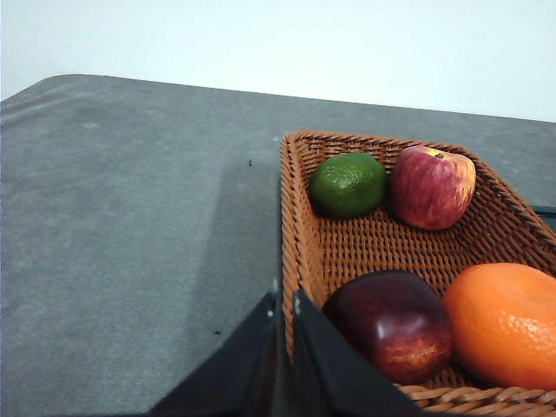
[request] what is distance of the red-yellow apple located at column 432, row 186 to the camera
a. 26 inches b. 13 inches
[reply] b
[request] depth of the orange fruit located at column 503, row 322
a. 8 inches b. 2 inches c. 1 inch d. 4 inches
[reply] a
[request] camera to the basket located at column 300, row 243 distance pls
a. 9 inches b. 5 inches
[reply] a
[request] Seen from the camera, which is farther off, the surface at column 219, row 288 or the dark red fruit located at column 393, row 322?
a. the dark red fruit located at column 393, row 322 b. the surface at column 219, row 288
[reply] b
